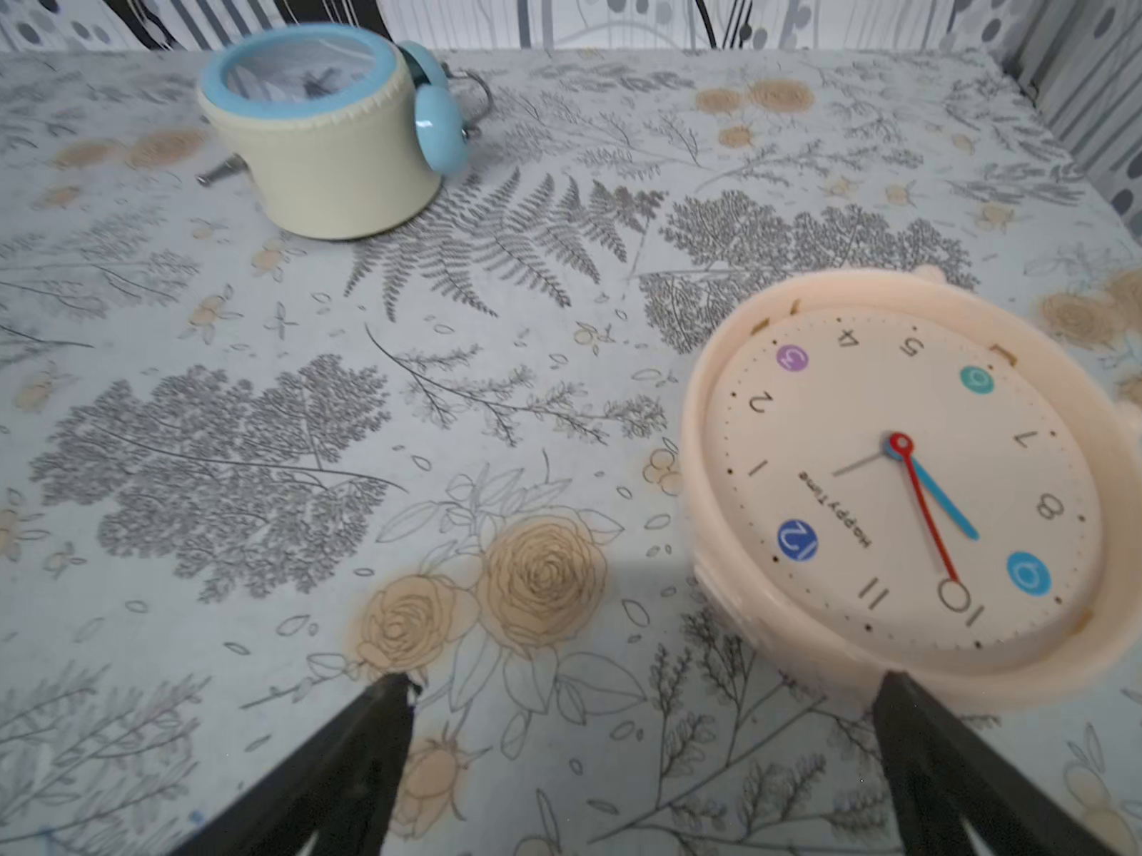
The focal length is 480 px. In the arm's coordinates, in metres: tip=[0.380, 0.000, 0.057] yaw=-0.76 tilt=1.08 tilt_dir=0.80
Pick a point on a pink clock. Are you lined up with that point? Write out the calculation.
Pink clock: pixel (923, 481)
Spot straight below the gripper: (643, 725)
Gap right in the picture ≈ 0.076 m
Gap up in the picture ≈ 0.053 m
Picture right, in the arm's axes = (cos(yaw), sin(yaw)) = (cos(-0.76), sin(-0.76)) = (0.725, -0.689)
Picture up, in the arm's axes = (-sin(yaw), cos(yaw)) = (0.689, 0.725)
Move = gap right · picture right + gap up · picture up = 0.076 · (0.725, -0.689) + 0.053 · (0.689, 0.725) = (0.092, -0.014) m
New position = tip + move = (0.380, 0.000) + (0.092, -0.014) = (0.472, -0.014) m
Length of the move = √(0.092² + (-0.014)²) = 0.093 m
Lined up (within 0.02 m)? 0.093 ≥ 0.02, so no
